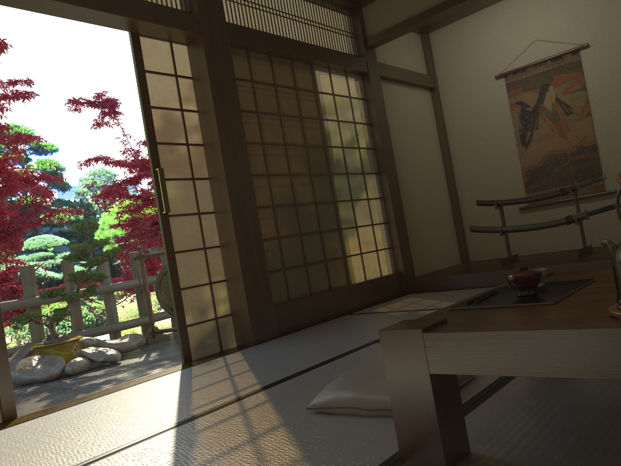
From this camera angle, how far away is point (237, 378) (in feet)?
8.98

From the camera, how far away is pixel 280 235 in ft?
13.9

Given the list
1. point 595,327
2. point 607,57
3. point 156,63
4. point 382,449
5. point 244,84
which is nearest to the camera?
point 595,327

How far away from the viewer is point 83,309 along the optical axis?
30.1 feet

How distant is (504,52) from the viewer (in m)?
5.86

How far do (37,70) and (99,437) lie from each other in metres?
8.87

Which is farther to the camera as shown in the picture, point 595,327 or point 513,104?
point 513,104

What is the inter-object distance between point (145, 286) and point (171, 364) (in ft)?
5.91

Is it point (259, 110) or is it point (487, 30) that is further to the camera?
point (487, 30)

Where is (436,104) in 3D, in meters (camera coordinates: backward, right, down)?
(-6.35, 1.49, -1.52)

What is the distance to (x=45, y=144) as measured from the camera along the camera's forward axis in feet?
30.1

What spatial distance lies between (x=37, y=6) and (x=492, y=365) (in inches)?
124

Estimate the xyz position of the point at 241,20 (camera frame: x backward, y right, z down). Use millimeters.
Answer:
(-4249, -549, -1679)

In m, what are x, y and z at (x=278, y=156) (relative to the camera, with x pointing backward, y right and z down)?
(-4.34, -0.26, -0.61)

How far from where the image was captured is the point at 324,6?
16.7 ft

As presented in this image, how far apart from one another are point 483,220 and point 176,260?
153 inches

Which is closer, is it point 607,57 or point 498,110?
point 607,57

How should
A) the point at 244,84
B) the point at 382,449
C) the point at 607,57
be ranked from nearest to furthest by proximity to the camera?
1. the point at 382,449
2. the point at 244,84
3. the point at 607,57

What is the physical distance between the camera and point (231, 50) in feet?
13.6

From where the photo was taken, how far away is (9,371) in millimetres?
2771

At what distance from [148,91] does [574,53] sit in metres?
4.21

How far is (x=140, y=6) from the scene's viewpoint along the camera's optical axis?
137 inches

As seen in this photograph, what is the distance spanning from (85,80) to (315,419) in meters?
9.44
